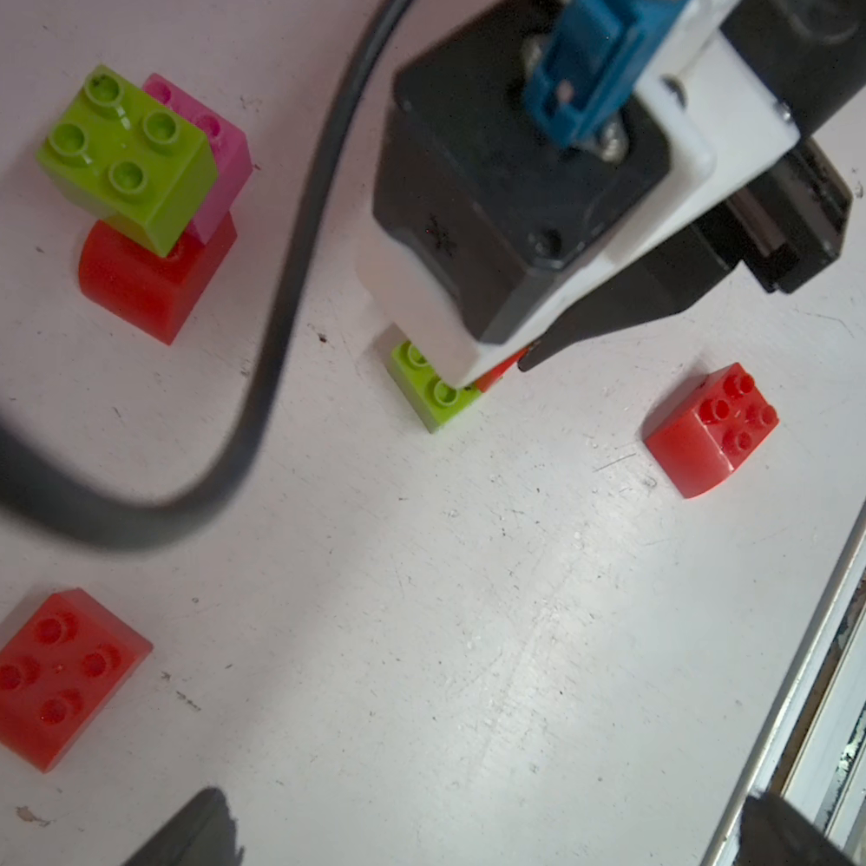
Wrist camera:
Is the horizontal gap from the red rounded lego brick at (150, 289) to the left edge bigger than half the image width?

No.

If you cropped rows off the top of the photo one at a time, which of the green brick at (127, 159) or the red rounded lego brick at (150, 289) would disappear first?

The green brick.

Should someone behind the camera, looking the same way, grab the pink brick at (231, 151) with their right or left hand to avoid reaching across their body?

Left.

